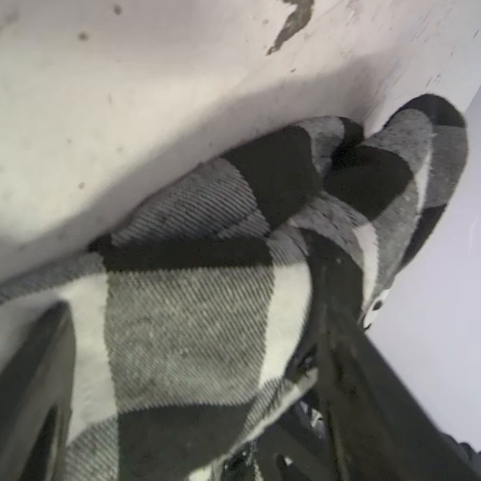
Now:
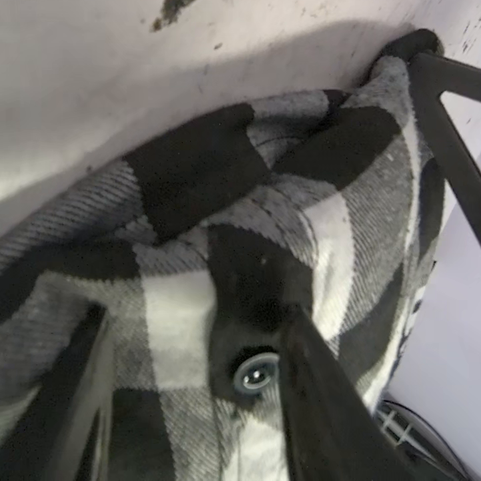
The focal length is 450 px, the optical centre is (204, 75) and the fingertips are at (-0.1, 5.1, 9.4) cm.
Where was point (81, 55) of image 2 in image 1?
[232, 64]
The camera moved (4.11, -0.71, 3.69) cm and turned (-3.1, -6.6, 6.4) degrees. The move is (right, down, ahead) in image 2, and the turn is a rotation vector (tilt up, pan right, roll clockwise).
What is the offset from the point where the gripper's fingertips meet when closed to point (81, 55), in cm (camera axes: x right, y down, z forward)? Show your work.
Same point in image 1: (232, 64)
Lens distortion: small
Corrected for the turn = (232, 64) rotated by (3.1, 6.6, -6.4) degrees = (282, 33)
Disparity in x = 282 - 81 = 201 px
Pixels from centre = 282 - 204 = 78 px
Depth = (focal length * move right - pixels from centre * move ahead) / disparity = (450 * 4.11 - 78 * 3.69) / 201 = (1849.5 - 287.82) / 201 = 1561.68 / 201 = 7.8 cm
Right of the camera = (x - centre x) * depth / focal length = (81 - 204) * 7.8 / 450 = -2.1 cm
Down from the camera = (y - centre y) * depth / focal length = (55 - 75) * 7.8 / 450 = -0.3 cm
Offset = (right, down, depth) - fingertips = (-2.1, -0.3, 7.8) - (-0.1, 5.1, 9.4) = (-2.0, -5.4, -1.6) cm
Between the fingers? no
